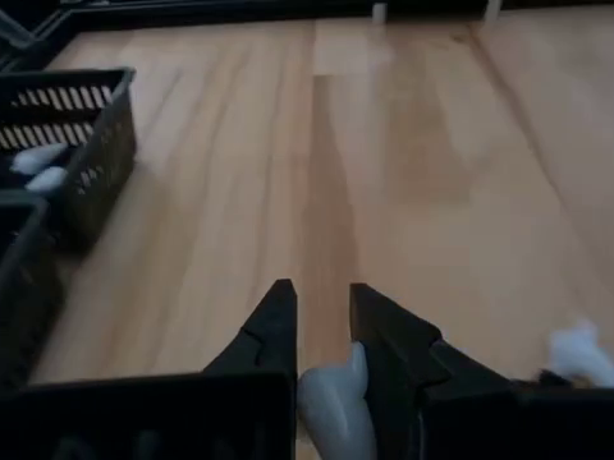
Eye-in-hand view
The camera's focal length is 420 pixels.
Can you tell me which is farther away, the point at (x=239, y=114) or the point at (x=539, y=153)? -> The point at (x=239, y=114)
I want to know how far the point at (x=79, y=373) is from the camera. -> Approximately 0.170 metres
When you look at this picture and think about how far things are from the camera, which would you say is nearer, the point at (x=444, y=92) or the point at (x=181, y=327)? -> The point at (x=181, y=327)
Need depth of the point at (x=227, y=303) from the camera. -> Approximately 0.189 metres
